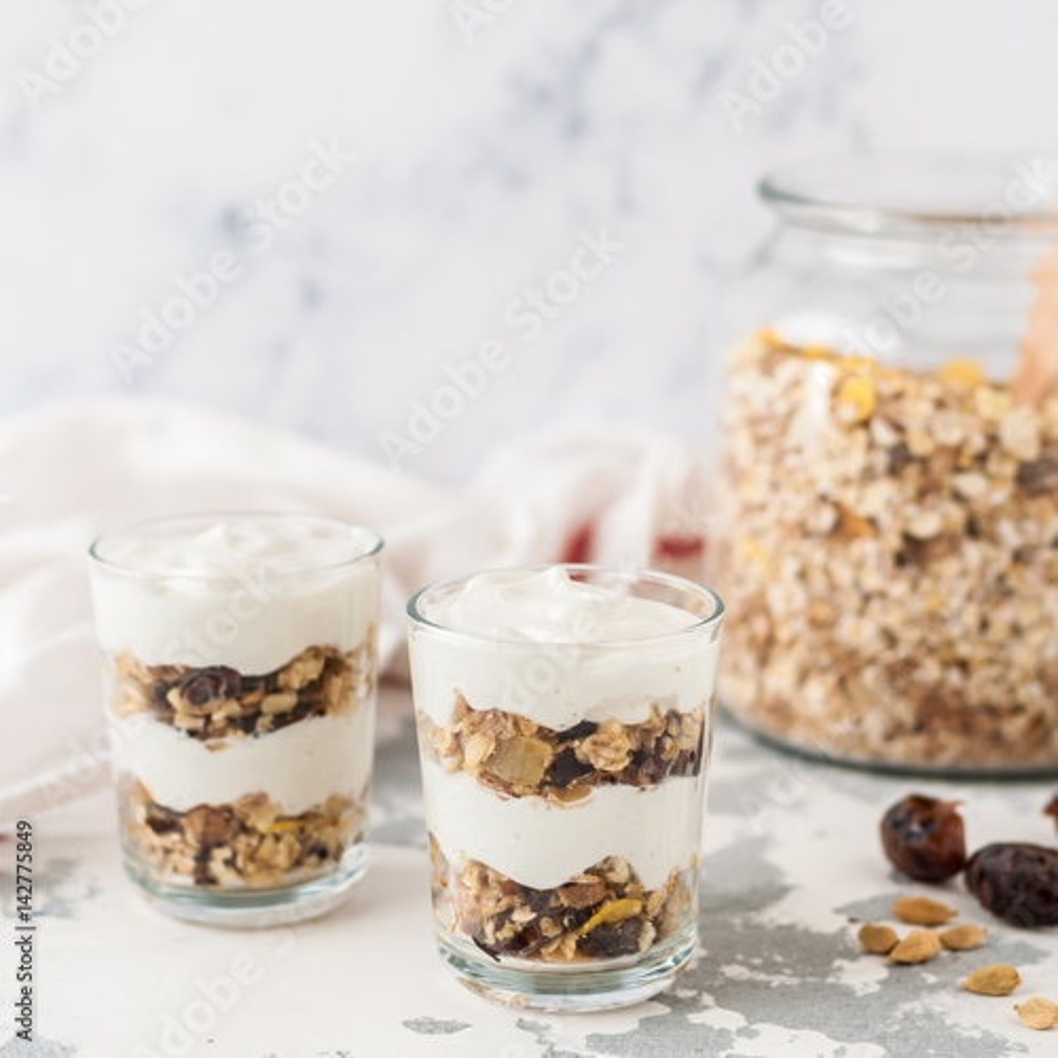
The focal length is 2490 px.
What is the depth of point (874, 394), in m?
0.703
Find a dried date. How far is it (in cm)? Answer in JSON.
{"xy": [925, 838], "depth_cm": 64.0}
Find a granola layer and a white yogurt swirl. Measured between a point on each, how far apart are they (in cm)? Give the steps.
Granola layer: at (563, 752), depth ≈ 55.1 cm
White yogurt swirl: at (559, 650), depth ≈ 54.5 cm
Offset in the image plane ≈ 2.3 cm
Depth offset = 55.1 − 54.5 = 0.6 cm
Straight-line distance = √(offset in the image plane² + depth offset²) = √(2.3² + 0.6²) = 2.4 cm
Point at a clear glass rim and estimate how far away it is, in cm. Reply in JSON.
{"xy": [574, 644], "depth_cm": 54.5}
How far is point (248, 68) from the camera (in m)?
0.855
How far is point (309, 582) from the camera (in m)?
0.603
